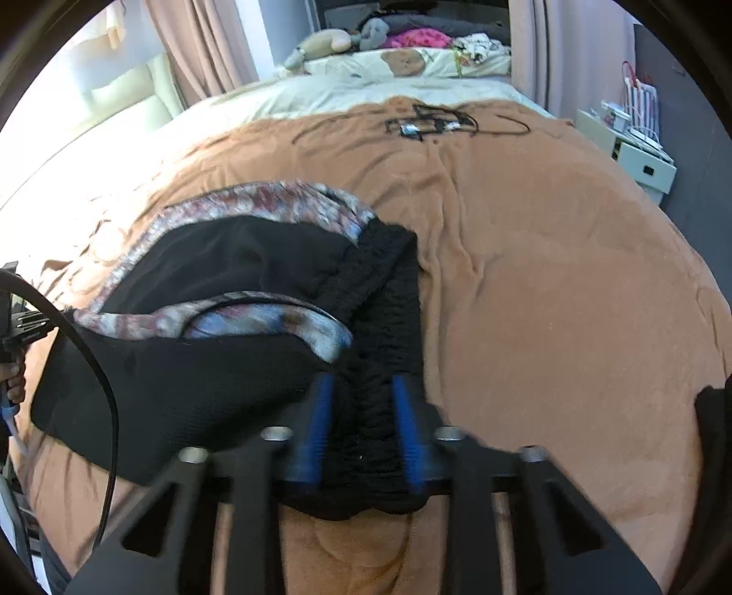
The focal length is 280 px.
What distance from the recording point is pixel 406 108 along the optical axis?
49.8 centimetres

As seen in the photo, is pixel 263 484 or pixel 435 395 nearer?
pixel 263 484

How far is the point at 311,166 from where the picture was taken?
1.279 feet

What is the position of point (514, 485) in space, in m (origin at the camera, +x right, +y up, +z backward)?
(0.042, -0.048, -0.062)

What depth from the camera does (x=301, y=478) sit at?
63mm

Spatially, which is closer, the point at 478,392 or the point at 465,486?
the point at 465,486

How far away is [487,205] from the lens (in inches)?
10.68

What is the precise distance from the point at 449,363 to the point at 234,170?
48.4 centimetres

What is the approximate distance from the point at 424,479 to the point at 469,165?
14.22 inches

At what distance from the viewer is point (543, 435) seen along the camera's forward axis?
137 millimetres

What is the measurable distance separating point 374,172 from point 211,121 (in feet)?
2.690

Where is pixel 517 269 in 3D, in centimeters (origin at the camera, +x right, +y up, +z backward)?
(12.7, 3.4, -21.6)

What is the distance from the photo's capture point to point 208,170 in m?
0.496

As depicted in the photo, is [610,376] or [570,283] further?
[570,283]

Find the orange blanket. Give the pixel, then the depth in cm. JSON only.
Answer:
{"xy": [549, 298], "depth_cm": 19.4}

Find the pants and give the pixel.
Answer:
[274,201]

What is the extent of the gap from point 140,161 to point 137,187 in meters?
0.243

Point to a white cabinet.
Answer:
(636,155)

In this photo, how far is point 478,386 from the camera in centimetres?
16.6

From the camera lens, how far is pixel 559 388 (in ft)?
0.498
